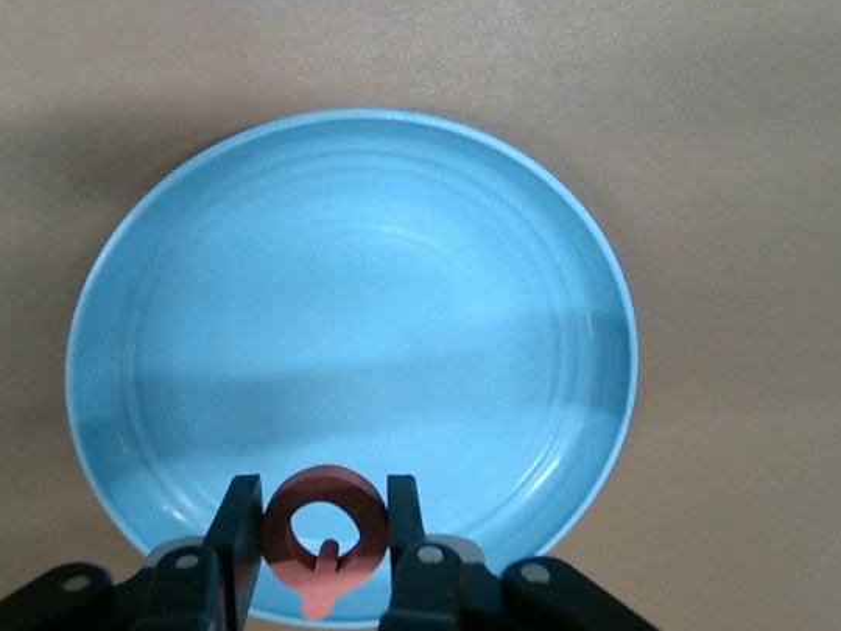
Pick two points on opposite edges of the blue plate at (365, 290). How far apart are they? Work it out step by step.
Actual size ≈ 19.0 cm
Edges: (74, 320), (635, 350)
Size in pixels = √((635 - 74)² + (350 - 320)²) = 562 px
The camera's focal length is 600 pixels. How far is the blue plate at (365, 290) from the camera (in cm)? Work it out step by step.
Depth = focal length × actual size / size in pixels = 600 × 19.0 / 562 = 20.3 cm
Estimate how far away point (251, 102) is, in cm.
20.1
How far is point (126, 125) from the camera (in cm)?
20.1
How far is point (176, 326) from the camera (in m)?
0.211
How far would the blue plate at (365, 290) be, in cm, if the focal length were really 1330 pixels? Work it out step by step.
Depth = focal length × actual size / size in pixels = 1330 × 19.0 / 562 = 45.0 cm
